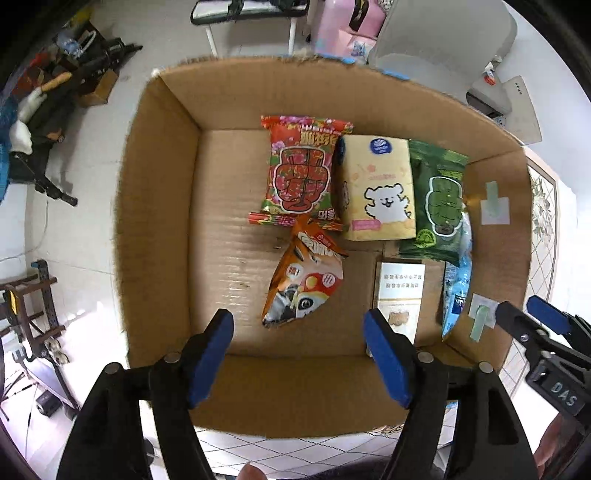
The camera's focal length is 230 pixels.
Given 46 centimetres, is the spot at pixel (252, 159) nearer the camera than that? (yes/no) Yes
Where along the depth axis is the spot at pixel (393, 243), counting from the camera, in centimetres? I'd estimate 23.1 centimetres.
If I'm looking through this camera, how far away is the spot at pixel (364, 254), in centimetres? 23.1 centimetres from the camera.
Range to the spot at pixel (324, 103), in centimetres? 15.6 centimetres or so.
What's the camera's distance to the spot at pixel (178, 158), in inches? 6.6 inches or so.
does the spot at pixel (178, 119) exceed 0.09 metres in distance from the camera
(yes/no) Yes
